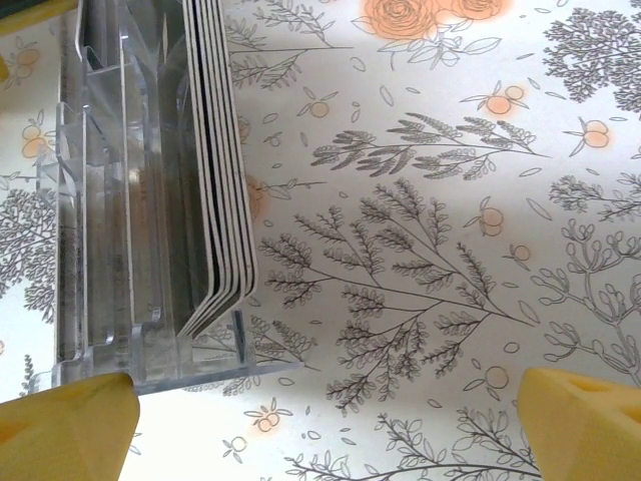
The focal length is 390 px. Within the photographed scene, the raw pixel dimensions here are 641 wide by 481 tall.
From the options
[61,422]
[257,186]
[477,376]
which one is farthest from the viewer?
[257,186]

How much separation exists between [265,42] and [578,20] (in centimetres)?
16.8

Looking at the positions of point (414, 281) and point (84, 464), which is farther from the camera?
point (414, 281)

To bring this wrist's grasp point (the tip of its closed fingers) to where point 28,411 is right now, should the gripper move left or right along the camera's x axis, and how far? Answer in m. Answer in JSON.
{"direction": "left", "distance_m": 0.056}

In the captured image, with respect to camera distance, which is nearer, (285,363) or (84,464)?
(84,464)

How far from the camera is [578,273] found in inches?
6.62

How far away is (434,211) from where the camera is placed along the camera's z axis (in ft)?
0.593

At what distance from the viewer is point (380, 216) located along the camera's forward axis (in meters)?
0.181

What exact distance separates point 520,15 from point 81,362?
27.7 cm

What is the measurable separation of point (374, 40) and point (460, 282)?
13.6 centimetres

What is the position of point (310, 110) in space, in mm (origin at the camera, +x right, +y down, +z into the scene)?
(-6, -66, 200)

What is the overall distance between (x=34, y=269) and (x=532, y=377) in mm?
211

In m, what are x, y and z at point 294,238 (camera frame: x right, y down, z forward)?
(-0.013, -0.001, 0.181)

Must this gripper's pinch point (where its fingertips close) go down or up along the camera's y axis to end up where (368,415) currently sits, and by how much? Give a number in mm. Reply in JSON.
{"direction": "down", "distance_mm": 35}

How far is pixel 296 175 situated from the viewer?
19.0cm

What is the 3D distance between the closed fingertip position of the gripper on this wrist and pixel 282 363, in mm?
77

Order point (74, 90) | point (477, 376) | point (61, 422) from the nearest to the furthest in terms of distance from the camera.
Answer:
1. point (61, 422)
2. point (477, 376)
3. point (74, 90)

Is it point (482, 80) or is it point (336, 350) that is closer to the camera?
point (336, 350)

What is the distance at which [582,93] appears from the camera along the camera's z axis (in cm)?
19.3

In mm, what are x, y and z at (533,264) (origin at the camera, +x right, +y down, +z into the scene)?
(92, 10, 171)

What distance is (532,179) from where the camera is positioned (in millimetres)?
182

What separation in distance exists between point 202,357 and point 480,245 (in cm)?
13.2

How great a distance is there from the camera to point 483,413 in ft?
0.509

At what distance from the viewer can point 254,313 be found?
17.3cm

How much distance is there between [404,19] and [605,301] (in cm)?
17.2

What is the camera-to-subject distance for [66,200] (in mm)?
194

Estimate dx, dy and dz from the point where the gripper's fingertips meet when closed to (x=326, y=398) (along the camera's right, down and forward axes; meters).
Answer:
(0.000, 0.029, 0.067)
